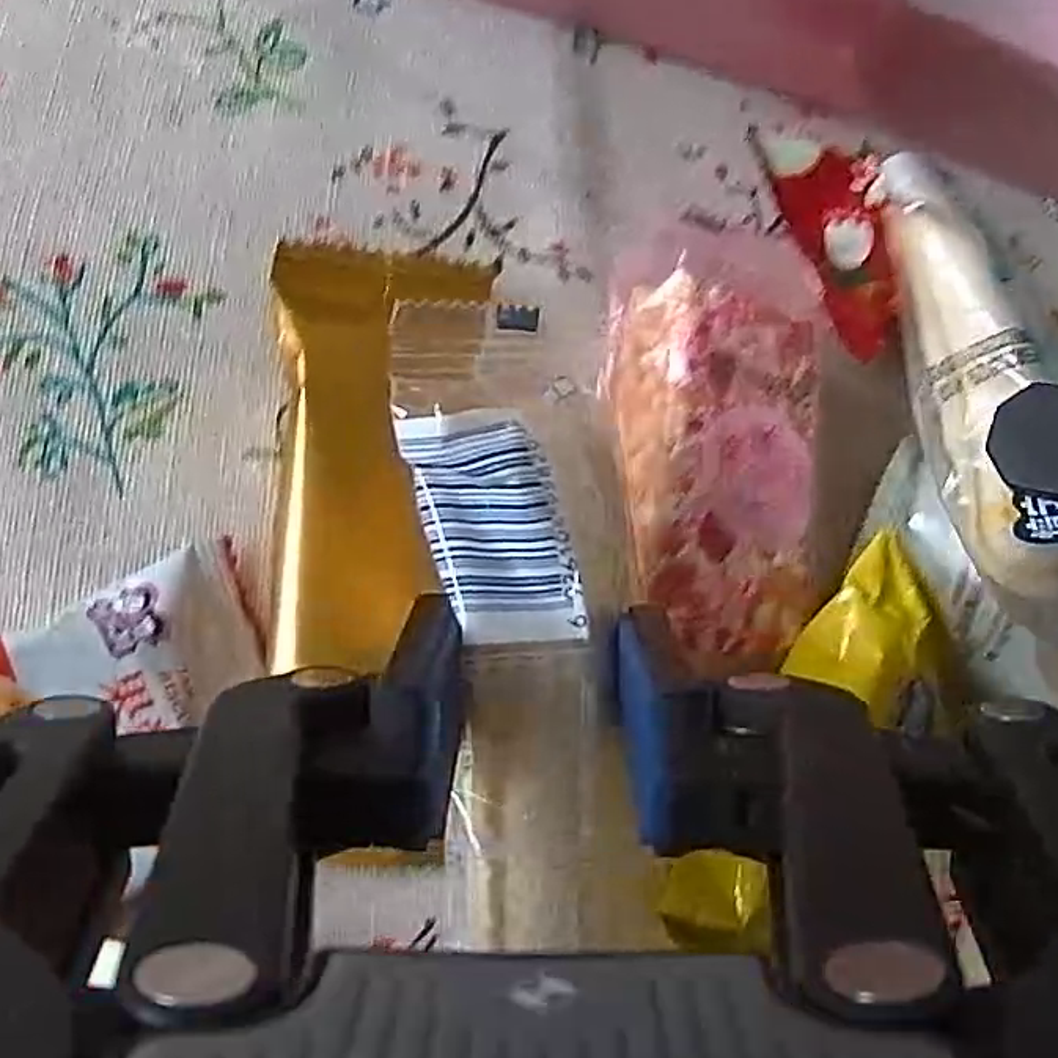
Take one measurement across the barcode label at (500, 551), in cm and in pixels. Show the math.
True size ≈ 2.9 cm
Edges: (461, 414), (526, 641)
Size in pixels = √((526 − 461)² + (641 − 414)²) = 236 px
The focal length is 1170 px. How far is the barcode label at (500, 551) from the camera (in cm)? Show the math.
Depth = focal length × true size ÷ size in pixels = 1170 × 2.9 ÷ 236 = 14.4 cm
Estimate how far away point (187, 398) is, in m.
0.191
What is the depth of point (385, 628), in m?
0.177
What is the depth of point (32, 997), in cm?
5.4
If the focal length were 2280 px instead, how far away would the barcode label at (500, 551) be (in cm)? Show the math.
Depth = focal length × true size ÷ size in pixels = 2280 × 2.9 ÷ 236 = 28.0 cm
